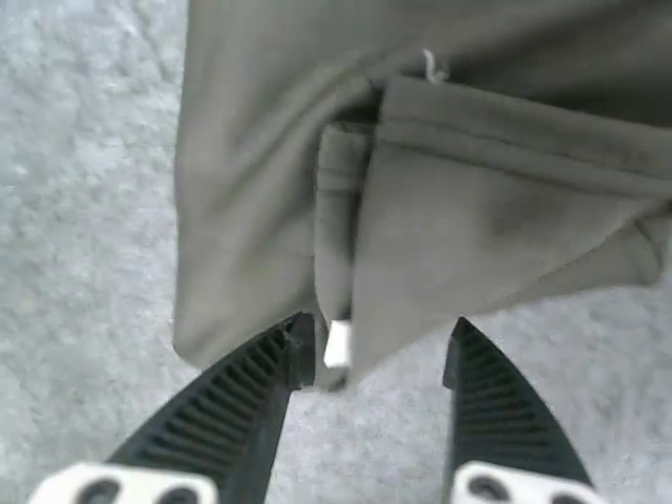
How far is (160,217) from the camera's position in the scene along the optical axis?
182 mm

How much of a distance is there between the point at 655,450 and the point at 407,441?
0.11 meters

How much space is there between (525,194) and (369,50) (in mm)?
69

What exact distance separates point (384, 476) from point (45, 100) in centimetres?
20.7

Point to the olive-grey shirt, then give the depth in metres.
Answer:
[264,158], 0.166 metres

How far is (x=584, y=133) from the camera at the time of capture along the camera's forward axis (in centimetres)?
14.0

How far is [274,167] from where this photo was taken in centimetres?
16.4

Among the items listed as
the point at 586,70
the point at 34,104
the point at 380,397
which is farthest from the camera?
the point at 380,397

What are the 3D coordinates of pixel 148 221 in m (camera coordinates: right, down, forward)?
(-0.076, -0.012, 0.182)

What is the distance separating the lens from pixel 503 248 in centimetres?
15.1

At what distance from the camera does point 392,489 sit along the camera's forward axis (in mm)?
221

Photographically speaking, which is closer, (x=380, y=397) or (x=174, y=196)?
(x=174, y=196)

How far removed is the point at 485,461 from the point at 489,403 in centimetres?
1.6

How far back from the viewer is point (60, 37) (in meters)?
0.16

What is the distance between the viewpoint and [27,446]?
0.23 meters

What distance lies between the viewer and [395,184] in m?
0.15

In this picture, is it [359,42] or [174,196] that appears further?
[174,196]

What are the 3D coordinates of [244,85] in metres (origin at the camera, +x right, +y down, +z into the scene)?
(-0.035, -0.057, 0.161)
